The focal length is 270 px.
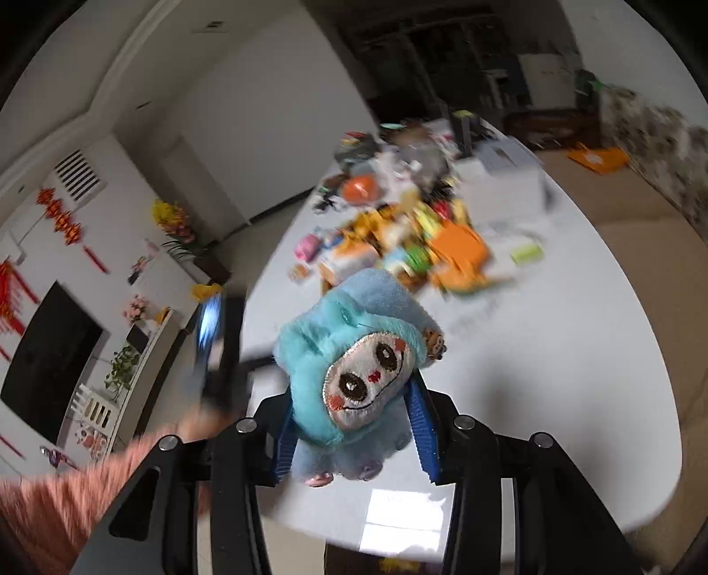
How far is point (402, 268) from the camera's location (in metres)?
0.42

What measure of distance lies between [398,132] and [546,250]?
0.96 meters

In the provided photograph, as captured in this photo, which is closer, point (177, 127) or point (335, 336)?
point (335, 336)

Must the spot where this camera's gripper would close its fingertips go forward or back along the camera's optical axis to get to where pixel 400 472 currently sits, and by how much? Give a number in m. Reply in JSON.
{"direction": "forward", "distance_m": 0.129}

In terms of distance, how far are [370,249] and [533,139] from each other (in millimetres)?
1605

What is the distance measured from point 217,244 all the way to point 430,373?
4.70 m

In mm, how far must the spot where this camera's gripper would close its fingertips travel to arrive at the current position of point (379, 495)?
212

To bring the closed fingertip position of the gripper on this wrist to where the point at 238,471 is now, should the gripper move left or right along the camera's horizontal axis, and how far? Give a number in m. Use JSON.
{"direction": "left", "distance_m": 0.032}

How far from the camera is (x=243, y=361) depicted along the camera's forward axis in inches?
10.09

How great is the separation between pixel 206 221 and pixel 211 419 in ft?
15.05

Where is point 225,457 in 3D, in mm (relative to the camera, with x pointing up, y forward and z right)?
(-41, 60, -36)

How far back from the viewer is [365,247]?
484 mm

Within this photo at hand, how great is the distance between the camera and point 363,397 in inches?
3.71

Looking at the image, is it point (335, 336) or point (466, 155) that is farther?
point (466, 155)

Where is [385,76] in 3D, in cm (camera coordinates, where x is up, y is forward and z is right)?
(403.9, 348.3, 49.3)

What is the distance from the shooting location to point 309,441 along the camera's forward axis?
92mm

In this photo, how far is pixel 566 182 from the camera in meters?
0.91

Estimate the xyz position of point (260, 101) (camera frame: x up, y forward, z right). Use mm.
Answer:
(2460, 2425, -1159)

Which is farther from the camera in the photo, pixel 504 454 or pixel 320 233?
pixel 320 233

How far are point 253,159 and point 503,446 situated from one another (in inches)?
152.10

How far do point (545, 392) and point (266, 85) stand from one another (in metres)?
3.59

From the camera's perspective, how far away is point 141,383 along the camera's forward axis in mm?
1868

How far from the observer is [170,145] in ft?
9.13

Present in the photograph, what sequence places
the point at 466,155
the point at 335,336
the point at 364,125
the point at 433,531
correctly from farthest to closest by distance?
the point at 364,125, the point at 466,155, the point at 433,531, the point at 335,336

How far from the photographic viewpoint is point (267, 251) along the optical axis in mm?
2759

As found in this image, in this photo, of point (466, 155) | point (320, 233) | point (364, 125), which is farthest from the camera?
point (364, 125)

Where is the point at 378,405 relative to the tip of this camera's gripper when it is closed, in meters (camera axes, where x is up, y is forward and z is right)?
(-0.001, -0.032, 0.007)
